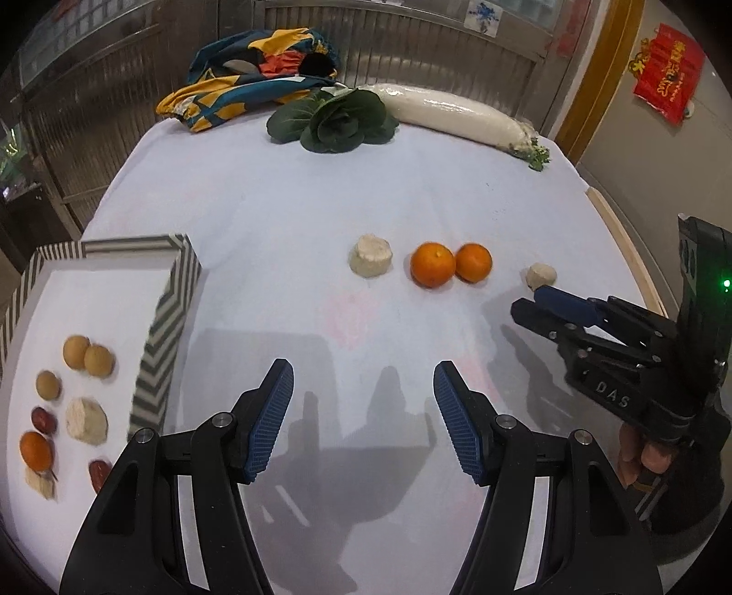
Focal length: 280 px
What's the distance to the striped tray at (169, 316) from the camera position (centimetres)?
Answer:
14.5 cm.
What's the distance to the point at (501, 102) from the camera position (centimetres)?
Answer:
50.1 cm.
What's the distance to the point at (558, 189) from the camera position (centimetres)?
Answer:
36.3 cm.
